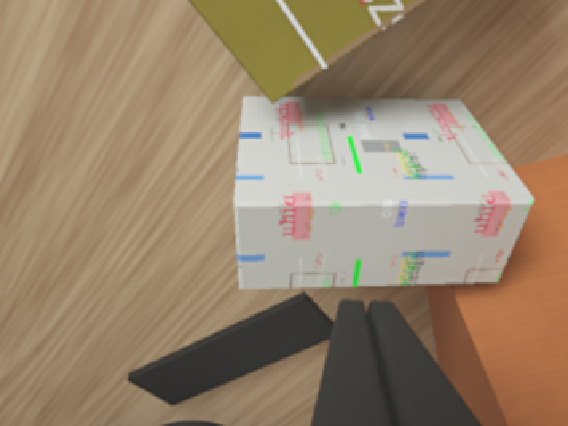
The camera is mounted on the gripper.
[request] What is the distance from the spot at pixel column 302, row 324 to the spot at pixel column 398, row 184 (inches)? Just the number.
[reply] 5.1
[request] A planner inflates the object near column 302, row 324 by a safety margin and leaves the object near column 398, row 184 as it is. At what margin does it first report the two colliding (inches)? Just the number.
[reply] 2.7
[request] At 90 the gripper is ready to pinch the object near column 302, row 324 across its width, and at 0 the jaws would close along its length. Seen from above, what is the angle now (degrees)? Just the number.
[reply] 32
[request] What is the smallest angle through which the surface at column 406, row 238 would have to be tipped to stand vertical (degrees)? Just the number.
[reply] 90
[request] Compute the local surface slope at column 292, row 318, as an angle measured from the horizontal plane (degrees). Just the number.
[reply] 0
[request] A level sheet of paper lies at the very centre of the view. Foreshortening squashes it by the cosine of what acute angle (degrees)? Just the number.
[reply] 40
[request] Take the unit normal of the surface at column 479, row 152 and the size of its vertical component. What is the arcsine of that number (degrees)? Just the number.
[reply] 0
